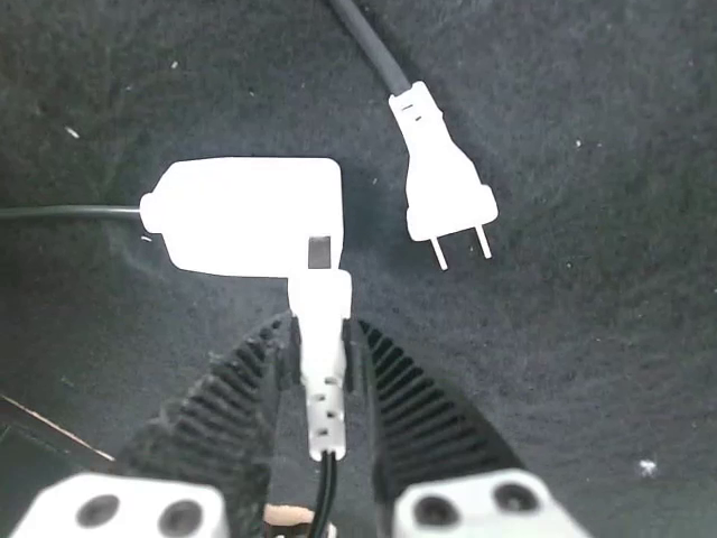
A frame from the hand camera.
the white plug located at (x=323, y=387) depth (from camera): 0.128 meters.
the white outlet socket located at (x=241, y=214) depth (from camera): 0.134 meters.
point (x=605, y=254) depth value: 0.151 meters.
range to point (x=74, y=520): 0.071 meters.
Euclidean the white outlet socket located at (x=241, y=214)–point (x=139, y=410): 0.131 meters.
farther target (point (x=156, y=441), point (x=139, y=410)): Point (x=139, y=410).
